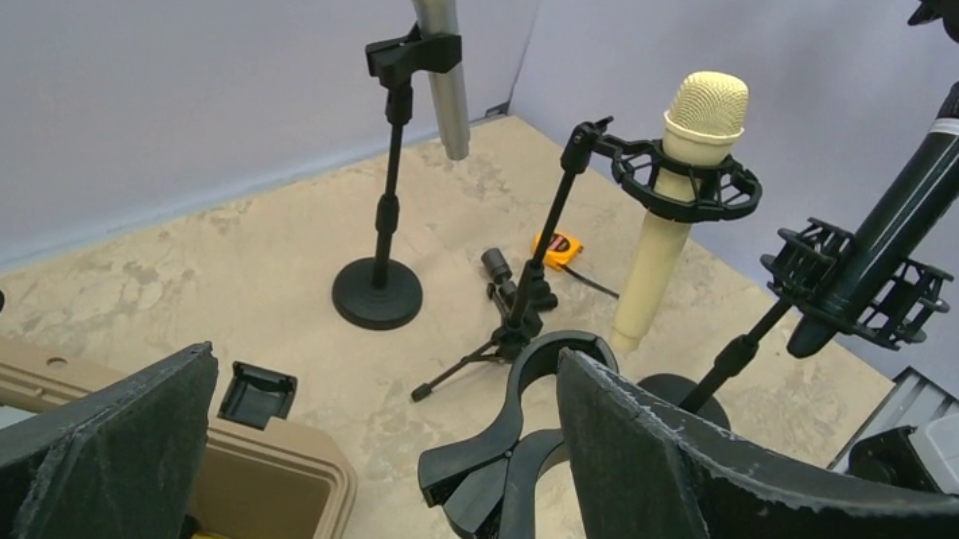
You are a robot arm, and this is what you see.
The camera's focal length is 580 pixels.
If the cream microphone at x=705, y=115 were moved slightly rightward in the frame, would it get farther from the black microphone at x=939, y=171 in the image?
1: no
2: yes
1
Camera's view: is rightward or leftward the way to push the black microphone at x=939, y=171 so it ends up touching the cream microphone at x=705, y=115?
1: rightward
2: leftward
2
